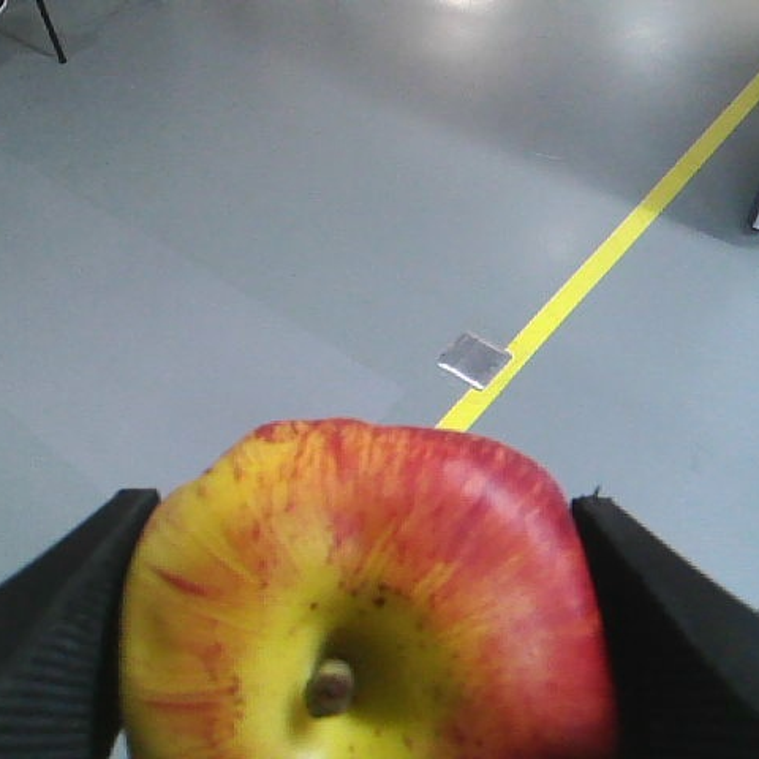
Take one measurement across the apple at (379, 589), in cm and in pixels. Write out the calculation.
Physical size ~ 5.9 cm
Opposite edges: (125, 589), (592, 589)
Size in the image = 592 - 125 = 467 px
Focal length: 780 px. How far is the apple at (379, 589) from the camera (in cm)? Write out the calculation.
Distance = focal length * physical size / size in the image = 780 * 5.9 / 467 = 9.9 cm
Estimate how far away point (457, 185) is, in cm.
197.3
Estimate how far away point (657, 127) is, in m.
2.053
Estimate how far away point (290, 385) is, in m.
1.604
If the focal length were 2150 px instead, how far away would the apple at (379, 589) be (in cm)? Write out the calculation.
Distance = focal length * physical size / size in the image = 2150 * 5.9 / 467 = 27.2 cm
